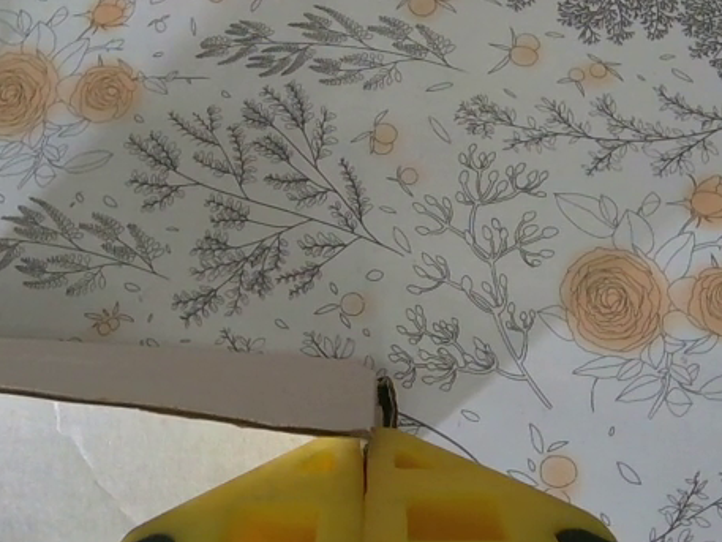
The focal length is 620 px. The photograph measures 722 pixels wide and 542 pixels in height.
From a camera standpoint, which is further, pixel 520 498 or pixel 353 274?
pixel 353 274

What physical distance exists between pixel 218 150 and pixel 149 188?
0.105 ft

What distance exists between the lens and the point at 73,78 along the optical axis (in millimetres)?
258

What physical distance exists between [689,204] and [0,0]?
305mm

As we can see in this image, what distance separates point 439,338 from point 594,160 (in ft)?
0.305

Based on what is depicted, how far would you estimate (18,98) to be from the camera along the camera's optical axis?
0.844 ft

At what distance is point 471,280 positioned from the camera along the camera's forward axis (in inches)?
9.25

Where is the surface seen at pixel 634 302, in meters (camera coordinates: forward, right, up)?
(0.230, 0.102, -0.012)

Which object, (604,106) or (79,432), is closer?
(79,432)

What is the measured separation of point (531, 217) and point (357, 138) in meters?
0.075

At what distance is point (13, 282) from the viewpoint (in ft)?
0.801

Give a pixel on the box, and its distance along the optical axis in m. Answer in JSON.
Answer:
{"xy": [84, 444], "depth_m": 0.096}

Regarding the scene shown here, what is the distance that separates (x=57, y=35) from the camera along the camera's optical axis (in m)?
0.261

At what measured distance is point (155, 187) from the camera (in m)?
0.248

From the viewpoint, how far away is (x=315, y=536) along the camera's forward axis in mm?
69

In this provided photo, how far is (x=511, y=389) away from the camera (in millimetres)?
228

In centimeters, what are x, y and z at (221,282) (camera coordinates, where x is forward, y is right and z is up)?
(24.0, -5.4, -0.4)

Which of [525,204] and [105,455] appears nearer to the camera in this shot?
[105,455]
